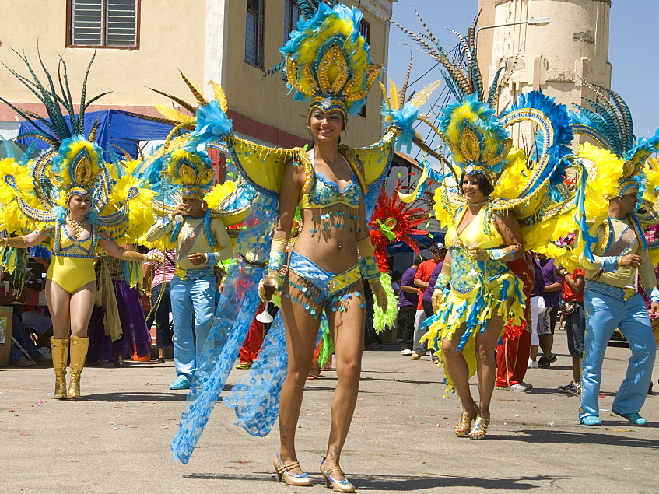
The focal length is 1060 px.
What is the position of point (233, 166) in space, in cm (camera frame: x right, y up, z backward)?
(-54, 46, -596)

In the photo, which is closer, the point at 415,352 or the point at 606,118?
the point at 606,118

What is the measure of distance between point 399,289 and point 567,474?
516 inches

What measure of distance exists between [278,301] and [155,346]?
34.3 ft

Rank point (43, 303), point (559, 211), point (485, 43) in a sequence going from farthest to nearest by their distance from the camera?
point (485, 43) → point (43, 303) → point (559, 211)

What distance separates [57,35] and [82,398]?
11363 millimetres

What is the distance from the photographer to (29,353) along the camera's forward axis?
1274cm

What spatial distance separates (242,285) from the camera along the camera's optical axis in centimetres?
614

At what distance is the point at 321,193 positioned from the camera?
5.85m

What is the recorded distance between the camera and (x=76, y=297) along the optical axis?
913 centimetres

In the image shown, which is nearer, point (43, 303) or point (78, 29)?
point (43, 303)

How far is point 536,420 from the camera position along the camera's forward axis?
8979 mm

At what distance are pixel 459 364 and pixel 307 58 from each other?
295cm

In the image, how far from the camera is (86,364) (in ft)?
43.6

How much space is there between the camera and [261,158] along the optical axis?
5.87 metres

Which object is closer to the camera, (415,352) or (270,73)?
(270,73)

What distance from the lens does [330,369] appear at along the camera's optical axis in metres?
12.6

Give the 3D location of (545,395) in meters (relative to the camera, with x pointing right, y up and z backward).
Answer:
(2.30, -1.58, -11.27)

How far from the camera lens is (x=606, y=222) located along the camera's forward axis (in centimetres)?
893

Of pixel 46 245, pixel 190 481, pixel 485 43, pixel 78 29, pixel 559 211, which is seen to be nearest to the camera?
pixel 190 481

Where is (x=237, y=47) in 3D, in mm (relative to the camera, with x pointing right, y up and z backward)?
(-1716, 3738, -19792)

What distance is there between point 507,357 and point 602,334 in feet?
10.7

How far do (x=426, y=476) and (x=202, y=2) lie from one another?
14.6 meters
